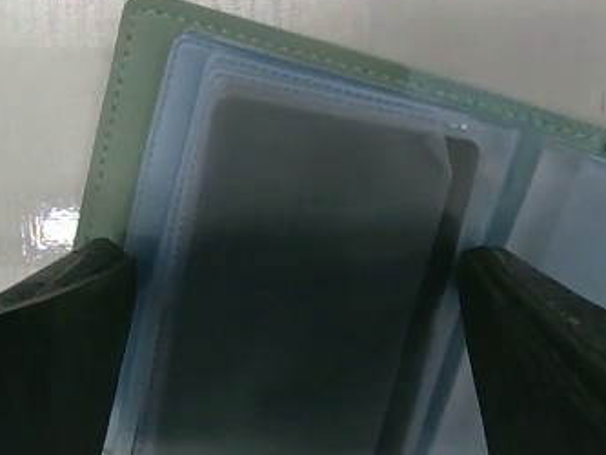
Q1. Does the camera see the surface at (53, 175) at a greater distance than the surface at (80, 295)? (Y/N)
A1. Y

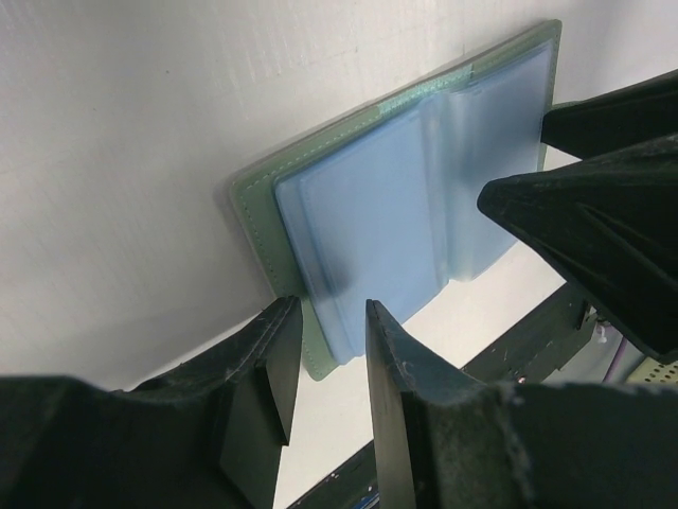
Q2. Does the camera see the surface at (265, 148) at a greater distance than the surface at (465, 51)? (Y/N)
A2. N

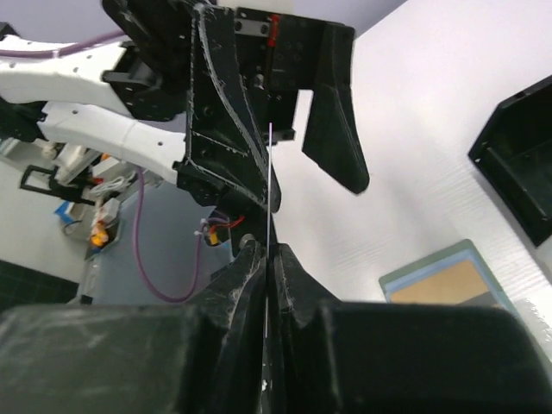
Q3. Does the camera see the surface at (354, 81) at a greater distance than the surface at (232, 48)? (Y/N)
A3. Y

